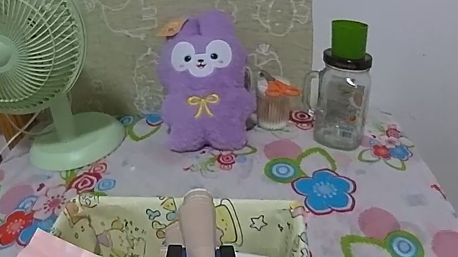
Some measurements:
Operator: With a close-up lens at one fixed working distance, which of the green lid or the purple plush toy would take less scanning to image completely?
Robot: The green lid.
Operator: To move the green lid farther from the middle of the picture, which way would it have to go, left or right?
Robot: Right.
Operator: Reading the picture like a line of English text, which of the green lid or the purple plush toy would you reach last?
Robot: The green lid.
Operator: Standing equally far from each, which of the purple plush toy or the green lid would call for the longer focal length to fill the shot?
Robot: The green lid.
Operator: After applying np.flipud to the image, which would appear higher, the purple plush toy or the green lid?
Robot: The purple plush toy.
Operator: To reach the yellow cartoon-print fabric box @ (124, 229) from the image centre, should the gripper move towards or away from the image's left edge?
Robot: Towards.
